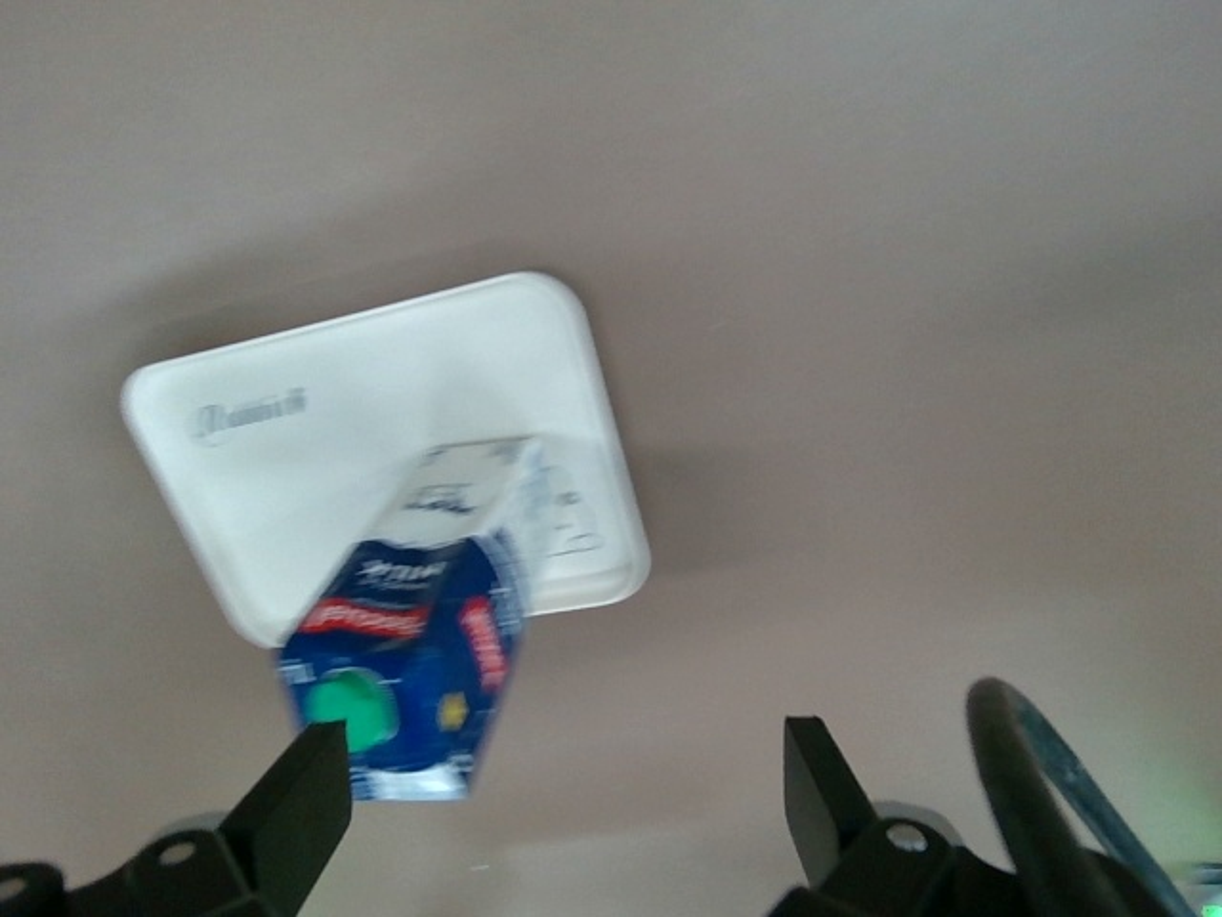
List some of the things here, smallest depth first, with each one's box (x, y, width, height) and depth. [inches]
1. blue milk carton: [279, 437, 275, 363], 10.9 in
2. white plastic tray: [122, 273, 527, 373], 18.6 in

